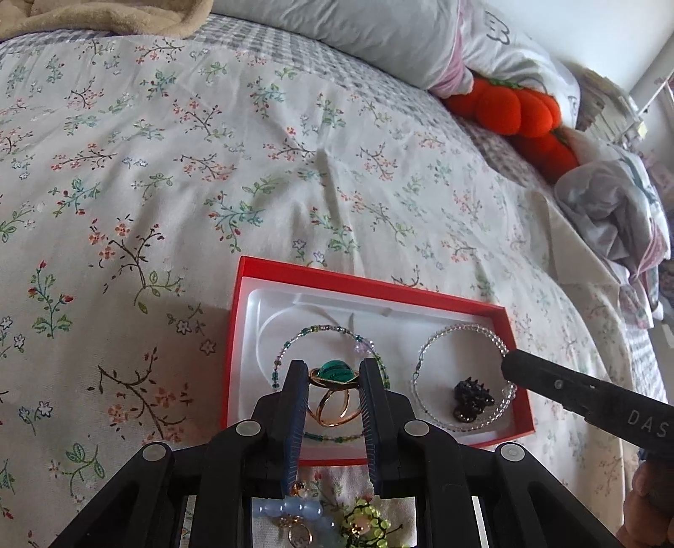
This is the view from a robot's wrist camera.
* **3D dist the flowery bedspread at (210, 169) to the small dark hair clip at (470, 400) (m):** 0.264
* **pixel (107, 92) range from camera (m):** 0.236
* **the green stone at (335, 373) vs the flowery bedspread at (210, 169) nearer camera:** green stone
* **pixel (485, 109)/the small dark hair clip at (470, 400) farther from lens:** pixel (485, 109)
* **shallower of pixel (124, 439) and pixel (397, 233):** pixel (124, 439)
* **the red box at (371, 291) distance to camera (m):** 0.169
